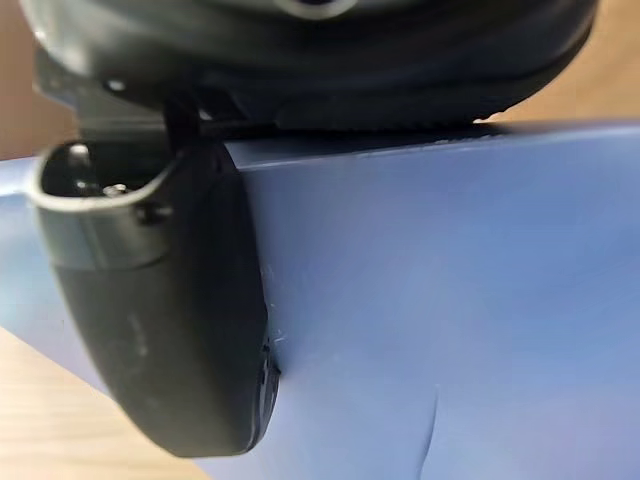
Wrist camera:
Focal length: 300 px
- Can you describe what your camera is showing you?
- A smooth blue object fills much of the view, with a black gripper part pressed close to it on the left, a dark rounded shape across the top and a pale wood-like surface at the bottom left.
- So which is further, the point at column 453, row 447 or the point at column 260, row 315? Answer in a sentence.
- The point at column 453, row 447 is the farther one.
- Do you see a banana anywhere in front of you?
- No, there is no banana in view.
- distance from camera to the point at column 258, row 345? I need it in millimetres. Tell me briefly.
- About 81 mm.
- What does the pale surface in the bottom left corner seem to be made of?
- Light-coloured wood
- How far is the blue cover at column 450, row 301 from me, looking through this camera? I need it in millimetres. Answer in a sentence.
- The depth is 82 mm.
